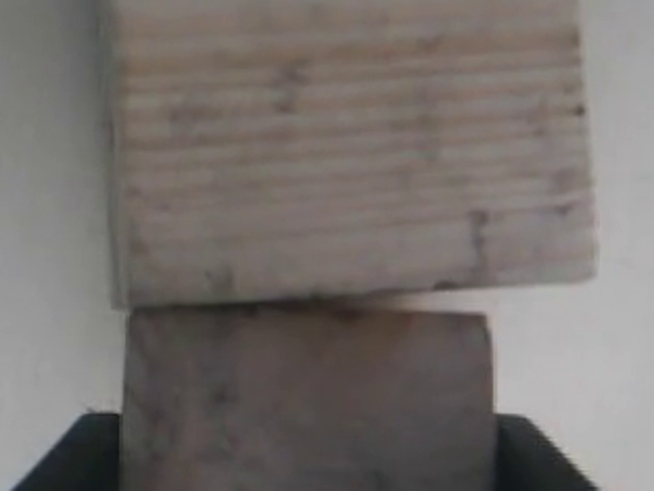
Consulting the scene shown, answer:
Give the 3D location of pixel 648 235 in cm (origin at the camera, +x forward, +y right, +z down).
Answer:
(16.5, 5.1, -0.2)

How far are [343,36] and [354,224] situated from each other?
0.062ft

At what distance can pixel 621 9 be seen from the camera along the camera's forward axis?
165 mm

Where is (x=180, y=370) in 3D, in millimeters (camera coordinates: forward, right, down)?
(102, -14, 12)

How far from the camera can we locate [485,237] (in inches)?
4.11

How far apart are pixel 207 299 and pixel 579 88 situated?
44mm

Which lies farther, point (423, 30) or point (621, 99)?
point (621, 99)

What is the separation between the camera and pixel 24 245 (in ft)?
0.477

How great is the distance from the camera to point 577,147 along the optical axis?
10.7 centimetres

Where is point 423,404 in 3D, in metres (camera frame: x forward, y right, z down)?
(0.104, 0.010, 0.016)

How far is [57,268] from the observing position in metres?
0.146

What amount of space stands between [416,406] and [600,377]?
6.8 centimetres

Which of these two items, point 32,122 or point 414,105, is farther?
point 32,122

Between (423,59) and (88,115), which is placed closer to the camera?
(423,59)

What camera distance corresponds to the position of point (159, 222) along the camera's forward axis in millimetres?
98

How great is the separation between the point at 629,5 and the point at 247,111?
3.55 inches

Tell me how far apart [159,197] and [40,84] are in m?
0.058

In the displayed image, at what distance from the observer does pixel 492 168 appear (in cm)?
10.5

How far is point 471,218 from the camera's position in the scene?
10.4 centimetres

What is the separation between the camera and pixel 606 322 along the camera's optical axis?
0.163 metres
